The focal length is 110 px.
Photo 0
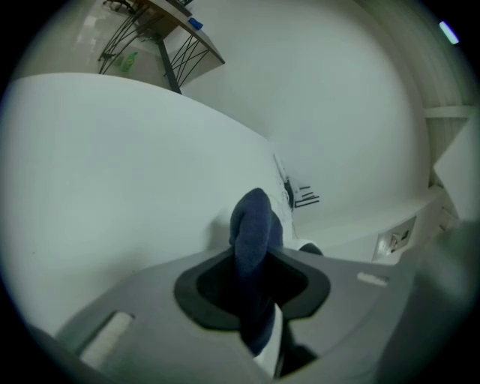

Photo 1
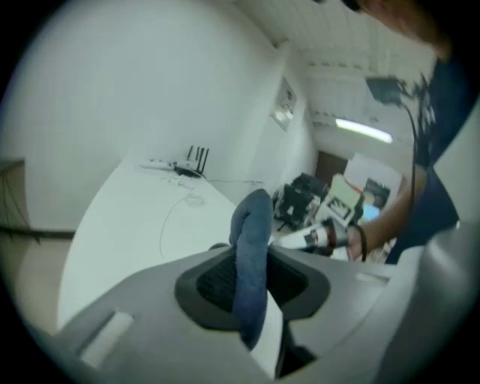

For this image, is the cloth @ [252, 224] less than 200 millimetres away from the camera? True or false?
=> True.
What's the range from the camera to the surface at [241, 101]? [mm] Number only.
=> 1002
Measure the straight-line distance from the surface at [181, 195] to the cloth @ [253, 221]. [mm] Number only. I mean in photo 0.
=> 72
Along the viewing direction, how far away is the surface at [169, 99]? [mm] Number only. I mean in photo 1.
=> 615
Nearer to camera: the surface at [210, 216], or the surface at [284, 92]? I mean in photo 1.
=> surface at [210, 216]
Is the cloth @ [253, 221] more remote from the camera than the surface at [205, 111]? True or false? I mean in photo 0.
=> False.
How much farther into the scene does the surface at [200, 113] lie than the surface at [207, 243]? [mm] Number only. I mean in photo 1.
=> 536
